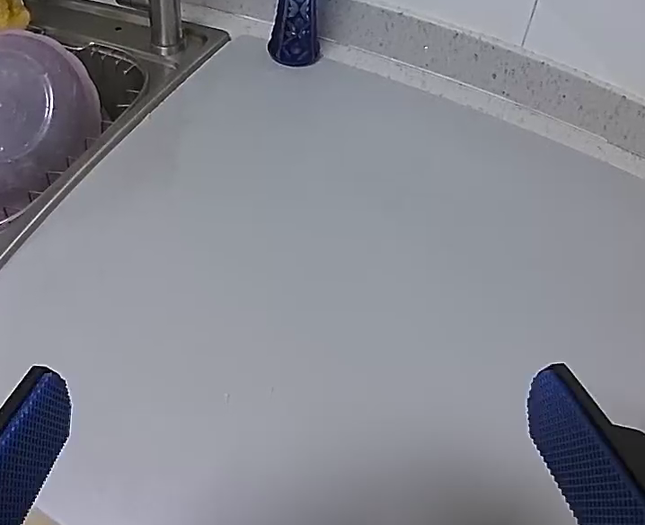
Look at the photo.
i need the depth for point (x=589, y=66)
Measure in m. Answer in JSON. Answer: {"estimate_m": 0.49}
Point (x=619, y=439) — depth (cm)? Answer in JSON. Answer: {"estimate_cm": 8}
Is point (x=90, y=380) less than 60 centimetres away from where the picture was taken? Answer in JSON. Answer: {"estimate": true}
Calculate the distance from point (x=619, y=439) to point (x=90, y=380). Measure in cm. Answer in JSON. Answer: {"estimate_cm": 32}
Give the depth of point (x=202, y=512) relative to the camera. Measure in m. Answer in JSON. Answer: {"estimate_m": 0.29}
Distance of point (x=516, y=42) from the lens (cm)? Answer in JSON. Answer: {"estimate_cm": 51}
